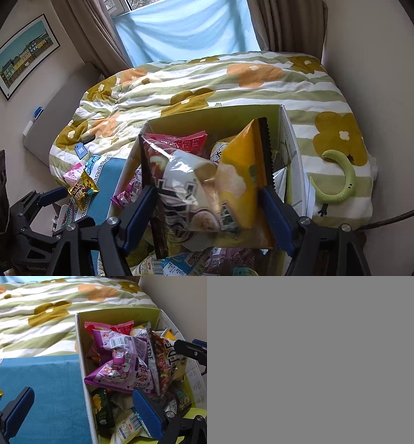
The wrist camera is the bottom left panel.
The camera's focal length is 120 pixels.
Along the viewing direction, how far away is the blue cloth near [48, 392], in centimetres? 27.1 centimetres
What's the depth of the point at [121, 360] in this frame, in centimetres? 17.4 centimetres
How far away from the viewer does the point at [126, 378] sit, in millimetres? 178 millimetres
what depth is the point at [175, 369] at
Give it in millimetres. 162 millimetres
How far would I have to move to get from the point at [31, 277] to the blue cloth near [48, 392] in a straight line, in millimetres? 1316 millimetres
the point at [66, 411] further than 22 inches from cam no
